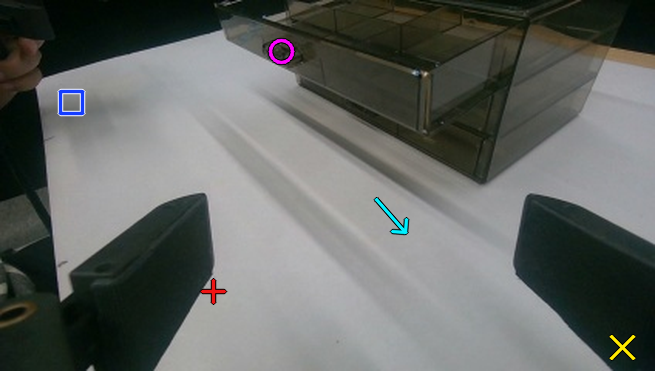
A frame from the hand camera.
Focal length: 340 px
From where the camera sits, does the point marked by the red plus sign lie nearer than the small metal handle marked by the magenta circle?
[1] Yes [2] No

1

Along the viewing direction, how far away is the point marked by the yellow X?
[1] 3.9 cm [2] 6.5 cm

2

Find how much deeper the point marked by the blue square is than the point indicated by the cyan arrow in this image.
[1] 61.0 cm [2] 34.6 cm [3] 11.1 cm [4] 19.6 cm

4

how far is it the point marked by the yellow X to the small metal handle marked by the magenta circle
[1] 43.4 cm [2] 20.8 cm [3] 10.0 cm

2

